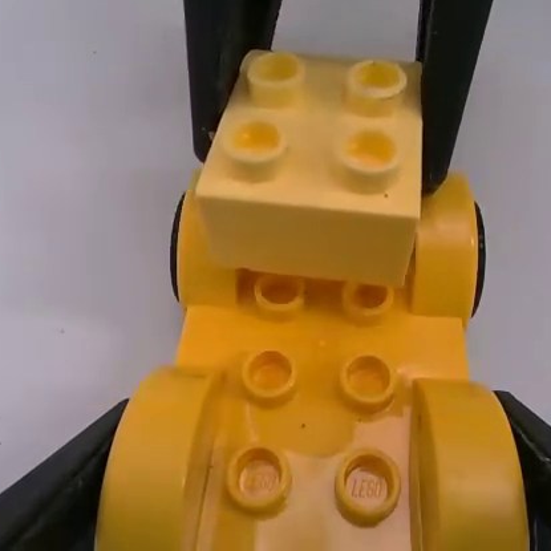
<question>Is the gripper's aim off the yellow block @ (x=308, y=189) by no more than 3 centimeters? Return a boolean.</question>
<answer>false</answer>
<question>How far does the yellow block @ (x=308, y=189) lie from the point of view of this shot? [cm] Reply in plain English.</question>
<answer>From the look of it, the yellow block @ (x=308, y=189) is 7.6 centimeters from the camera.</answer>
